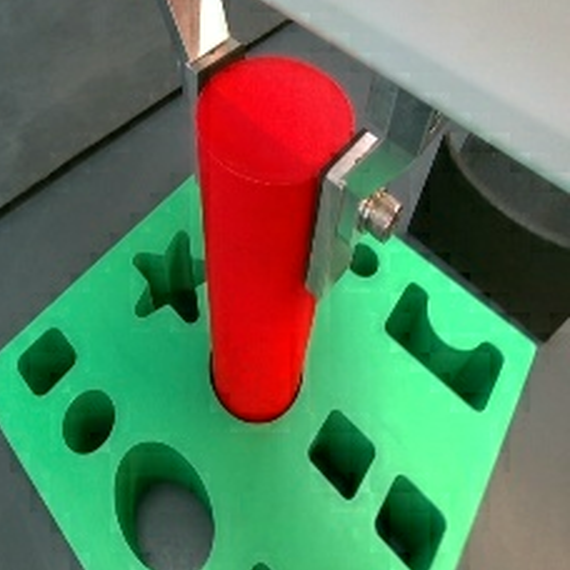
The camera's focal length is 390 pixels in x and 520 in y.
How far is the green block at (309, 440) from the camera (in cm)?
20.2
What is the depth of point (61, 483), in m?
0.19
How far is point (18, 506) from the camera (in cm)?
22.6
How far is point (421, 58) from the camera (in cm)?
6.7
